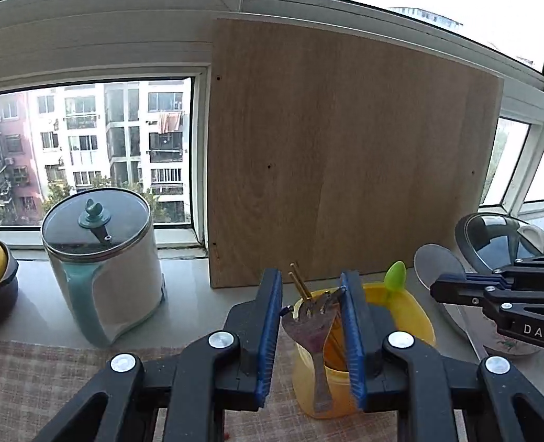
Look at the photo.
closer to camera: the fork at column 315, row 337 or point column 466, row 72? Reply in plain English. The fork at column 315, row 337 is nearer.
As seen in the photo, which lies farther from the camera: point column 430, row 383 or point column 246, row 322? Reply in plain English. Point column 246, row 322 is more distant.
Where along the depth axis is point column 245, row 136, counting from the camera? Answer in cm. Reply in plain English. Roughly 43.2 centimeters.
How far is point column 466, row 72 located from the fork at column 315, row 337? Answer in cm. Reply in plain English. Best guess: 56.1 centimeters.
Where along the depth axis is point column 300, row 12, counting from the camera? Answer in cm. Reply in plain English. Estimated at 42.7 centimeters.
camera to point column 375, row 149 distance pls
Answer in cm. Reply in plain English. It's roughly 48.1 centimeters from the lens.
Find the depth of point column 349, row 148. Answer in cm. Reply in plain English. Looks like 47.1 centimeters.
